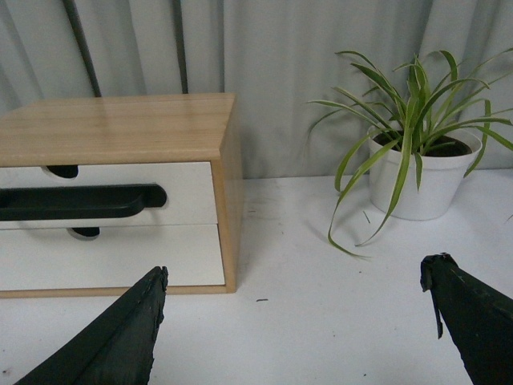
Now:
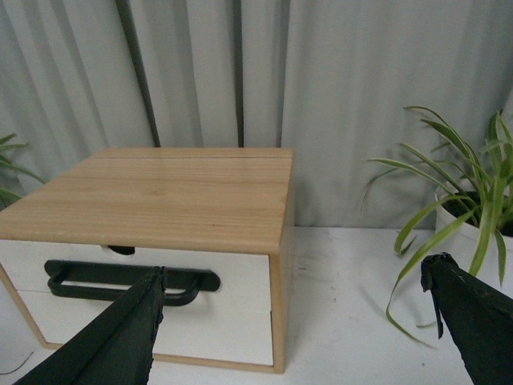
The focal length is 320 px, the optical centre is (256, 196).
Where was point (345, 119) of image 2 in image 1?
[284, 64]
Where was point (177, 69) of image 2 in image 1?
[114, 13]
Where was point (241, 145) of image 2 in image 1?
[185, 92]
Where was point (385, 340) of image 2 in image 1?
[327, 258]
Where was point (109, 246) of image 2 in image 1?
[50, 168]
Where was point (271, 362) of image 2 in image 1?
[222, 281]
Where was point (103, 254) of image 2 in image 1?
[44, 177]
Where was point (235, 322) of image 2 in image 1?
[184, 240]
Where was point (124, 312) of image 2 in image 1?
on the gripper
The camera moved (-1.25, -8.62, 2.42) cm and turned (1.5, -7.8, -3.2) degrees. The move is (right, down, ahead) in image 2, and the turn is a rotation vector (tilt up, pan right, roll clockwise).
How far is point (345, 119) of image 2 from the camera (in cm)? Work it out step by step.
In image 1: (284, 64)
Lens distortion: small
With the camera's turn undone = (284, 64) rotated by (-1.5, 7.8, 3.2) degrees = (335, 74)
Shift in y = 74 - 119 = -45 px
Pixels from centre = 74 - 196 = -122 px
Depth = (focal length * move down - pixels from centre * move ahead) / shift = (320 * (-8.62) - (-122) * 2.42) / (-45) = (-2758.4 - (-295.24)) / (-45) = -2463.16 / (-45) = 54.7 cm
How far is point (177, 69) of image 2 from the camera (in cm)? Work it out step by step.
In image 1: (114, 13)
Lens distortion: small
With the camera's turn undone = (114, 13) rotated by (-1.5, 7.8, 3.2) degrees = (174, 26)
Shift in y = 26 - 69 = -43 px
Pixels from centre = 26 - 196 = -170 px
Depth = (focal length * move down - pixels from centre * move ahead) / shift = (320 * (-8.62) - (-170) * 2.42) / (-43) = (-2758.4 - (-411.4)) / (-43) = -2347 / (-43) = 54.6 cm
